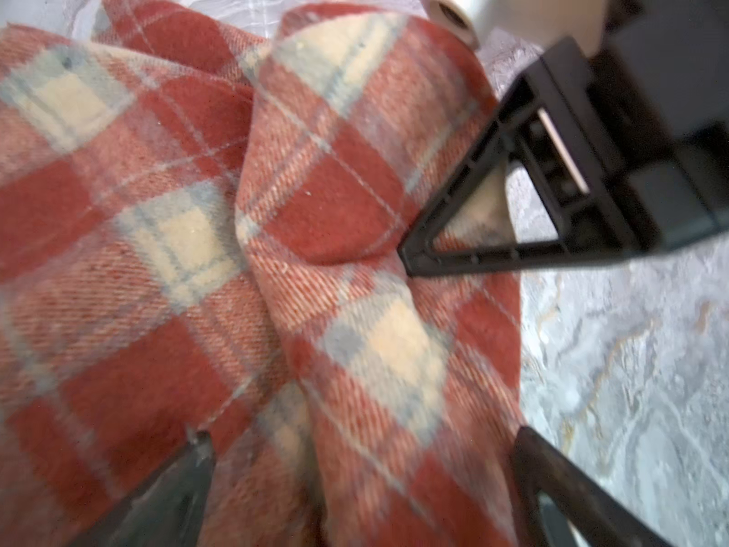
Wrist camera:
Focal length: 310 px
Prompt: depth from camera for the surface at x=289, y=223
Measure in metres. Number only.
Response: 0.113

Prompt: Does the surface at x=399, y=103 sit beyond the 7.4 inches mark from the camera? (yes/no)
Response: no

